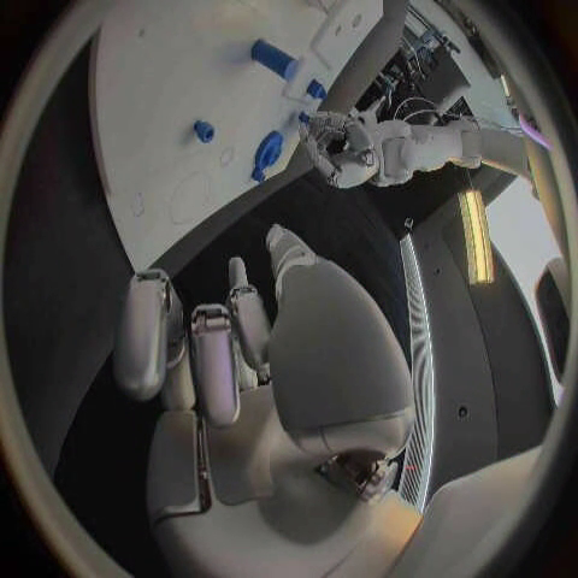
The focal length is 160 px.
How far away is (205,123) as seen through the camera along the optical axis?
0.316ft

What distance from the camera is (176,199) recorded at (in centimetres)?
14.8

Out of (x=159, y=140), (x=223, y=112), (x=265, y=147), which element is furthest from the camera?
(x=265, y=147)

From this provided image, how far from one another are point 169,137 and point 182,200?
0.244 feet

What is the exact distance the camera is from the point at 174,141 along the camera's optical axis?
9.7 cm

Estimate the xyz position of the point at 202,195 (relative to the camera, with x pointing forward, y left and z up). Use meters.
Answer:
(0.188, 0.110, 0.099)

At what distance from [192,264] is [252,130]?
223 mm

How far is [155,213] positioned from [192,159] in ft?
0.193

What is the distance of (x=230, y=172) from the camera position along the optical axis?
0.207m

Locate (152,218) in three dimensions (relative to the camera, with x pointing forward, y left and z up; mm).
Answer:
(131, 139, 58)

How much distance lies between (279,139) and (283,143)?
0.197ft

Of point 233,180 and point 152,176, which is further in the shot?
point 233,180

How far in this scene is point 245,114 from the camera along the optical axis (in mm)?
143

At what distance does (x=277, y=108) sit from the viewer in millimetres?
178

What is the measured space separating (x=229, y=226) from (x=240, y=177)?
14.1 centimetres

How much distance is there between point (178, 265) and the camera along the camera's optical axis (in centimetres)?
26.2

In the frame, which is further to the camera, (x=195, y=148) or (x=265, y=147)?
(x=265, y=147)

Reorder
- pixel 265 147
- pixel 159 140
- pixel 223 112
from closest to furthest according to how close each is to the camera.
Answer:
pixel 159 140, pixel 223 112, pixel 265 147

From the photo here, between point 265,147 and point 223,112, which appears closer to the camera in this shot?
point 223,112

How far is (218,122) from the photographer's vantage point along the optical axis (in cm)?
12.2

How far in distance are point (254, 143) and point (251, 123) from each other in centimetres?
4.2

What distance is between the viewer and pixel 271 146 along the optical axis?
228 millimetres

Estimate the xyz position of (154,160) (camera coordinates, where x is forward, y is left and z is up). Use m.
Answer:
(0.092, 0.107, 0.084)
